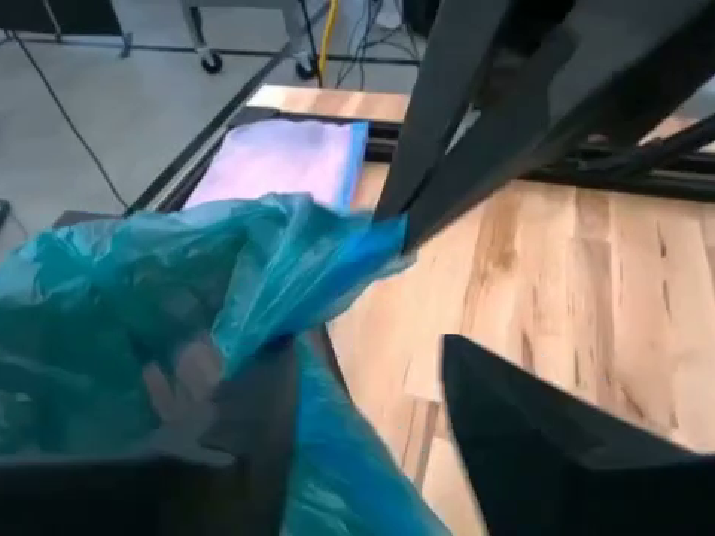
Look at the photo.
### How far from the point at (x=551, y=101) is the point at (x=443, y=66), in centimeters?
2.3 cm

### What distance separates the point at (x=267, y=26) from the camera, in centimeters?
315.8 cm

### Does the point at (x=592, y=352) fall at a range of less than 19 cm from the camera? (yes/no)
no

